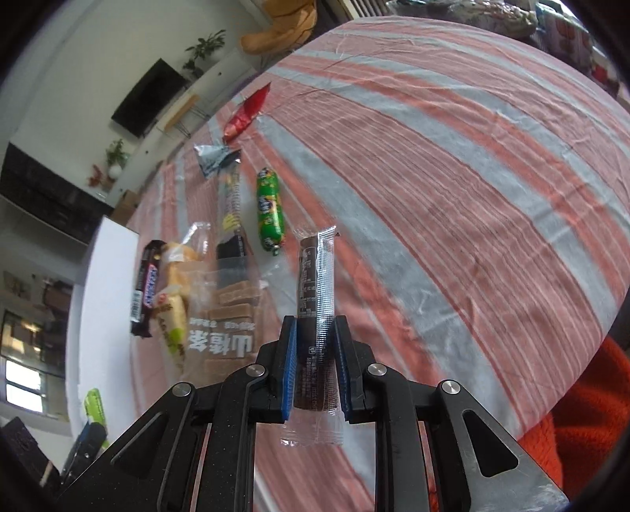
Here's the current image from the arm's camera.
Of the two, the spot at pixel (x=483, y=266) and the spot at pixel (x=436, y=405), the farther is the spot at pixel (x=483, y=266).
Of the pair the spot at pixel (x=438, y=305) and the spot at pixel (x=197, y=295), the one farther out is the spot at pixel (x=197, y=295).
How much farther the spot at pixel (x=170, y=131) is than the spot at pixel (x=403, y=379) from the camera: 200.1 centimeters.
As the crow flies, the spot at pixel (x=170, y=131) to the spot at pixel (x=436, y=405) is 295.6 centimeters.
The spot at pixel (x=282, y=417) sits 6.3 centimeters from the camera.
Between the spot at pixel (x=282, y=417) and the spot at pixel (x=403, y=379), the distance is 4.0 centimeters.
